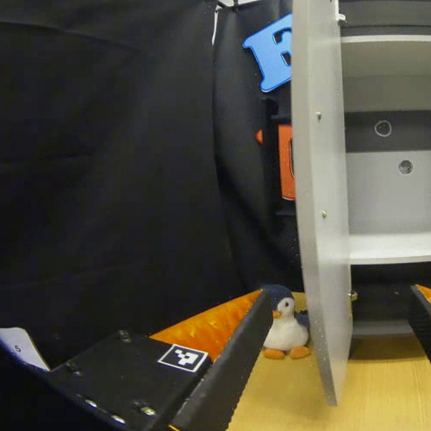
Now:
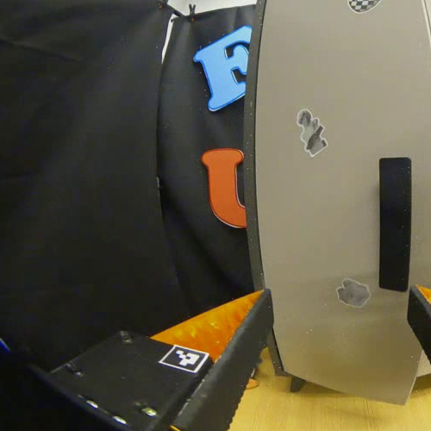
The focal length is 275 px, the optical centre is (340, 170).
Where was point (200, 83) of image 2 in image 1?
[251, 67]
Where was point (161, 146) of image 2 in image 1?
[216, 127]
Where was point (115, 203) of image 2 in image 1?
[175, 179]
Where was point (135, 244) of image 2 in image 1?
[193, 218]
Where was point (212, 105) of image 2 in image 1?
[264, 87]
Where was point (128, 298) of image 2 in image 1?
[182, 271]
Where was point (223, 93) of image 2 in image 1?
[274, 75]
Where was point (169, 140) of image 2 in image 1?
[224, 121]
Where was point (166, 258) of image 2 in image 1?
[222, 231]
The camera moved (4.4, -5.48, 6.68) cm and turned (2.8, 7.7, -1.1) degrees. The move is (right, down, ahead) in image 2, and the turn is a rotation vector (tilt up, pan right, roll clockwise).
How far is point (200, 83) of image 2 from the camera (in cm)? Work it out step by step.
Same point in image 1: (251, 67)
Lens distortion: too large to triangulate
Depth ≈ 87.2 cm
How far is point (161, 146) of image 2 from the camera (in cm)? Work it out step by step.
Same point in image 1: (216, 127)
Lens distortion: too large to triangulate
Depth ≈ 81.2 cm
